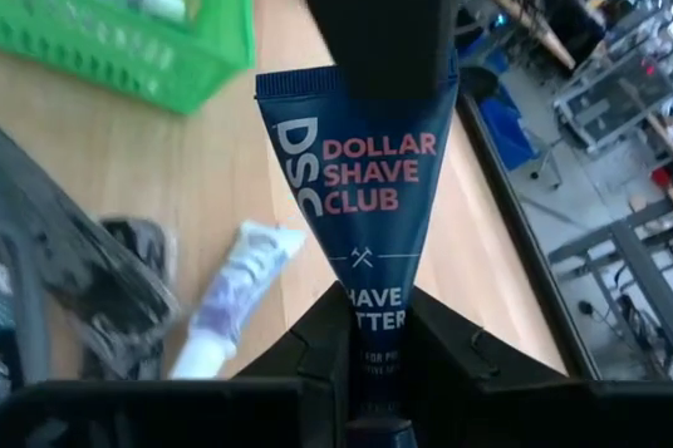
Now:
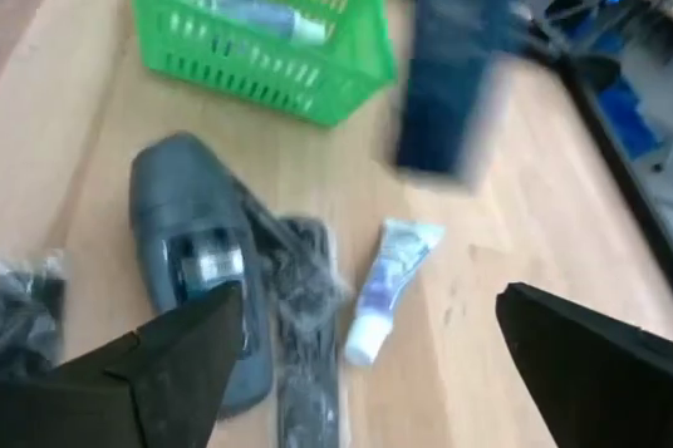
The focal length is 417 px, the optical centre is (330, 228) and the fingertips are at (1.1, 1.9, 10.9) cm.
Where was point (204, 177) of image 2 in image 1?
out of view
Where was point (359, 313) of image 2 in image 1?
[192, 334]
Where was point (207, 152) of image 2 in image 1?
out of view
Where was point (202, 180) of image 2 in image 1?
out of view
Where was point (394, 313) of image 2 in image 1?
[241, 332]
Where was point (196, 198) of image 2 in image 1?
out of view
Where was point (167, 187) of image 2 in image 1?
out of view
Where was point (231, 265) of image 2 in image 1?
out of view
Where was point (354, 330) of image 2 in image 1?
[184, 356]
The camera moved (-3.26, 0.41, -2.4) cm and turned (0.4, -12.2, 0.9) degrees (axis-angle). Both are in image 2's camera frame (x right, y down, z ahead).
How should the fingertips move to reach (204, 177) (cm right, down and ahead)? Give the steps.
Same point in image 1: out of view, so can't triangulate
Estimated depth ≈ 17.1 cm
Right of the camera = (x - centre x) · depth / focal length = (204 - 330) · 17.1 / 417 = -5.2 cm
Down from the camera = (y - centre y) · depth / focal length = (177 - 228) · 17.1 / 417 = -2.1 cm
From the fingertips = (right, down, depth) - fingertips = (-5.2, -2.1, 17.1) - (1.1, 1.9, 10.9) = (-6.3, -4.0, 6.2) cm
Would the fingertips close on that exact spot? no
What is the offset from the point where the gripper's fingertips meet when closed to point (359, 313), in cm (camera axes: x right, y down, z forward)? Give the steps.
Same point in image 1: (192, 334)
Lens distortion: small
Corrected for the turn = (192, 334) rotated by (-0.4, 12.2, -0.9) degrees = (287, 334)
Disparity in x = 287 - 359 = -72 px
Pixels from centre = 287 - 330 = -43 px
Depth = (focal length · move right - pixels from centre · move ahead) / disparity = (417 · (-3.26) - (-43) · (-2.4)) / (-72) = (-1359.42 - 103.2) / (-72) = -1462.62 / (-72) = 20.3 cm
Right of the camera = (x - centre x) · depth / focal length = (359 - 330) · 20.3 / 417 = 1.4 cm
Down from the camera = (y - centre y) · depth / focal length = (313 - 228) · 20.3 / 417 = 4.1 cm
From the fingertips = (right, down, depth) - fingertips = (1.4, 4.1, 20.3) - (1.1, 1.9, 10.9) = (0.3, 2.2, 9.4) cm
Would the fingertips close on that exact spot? no
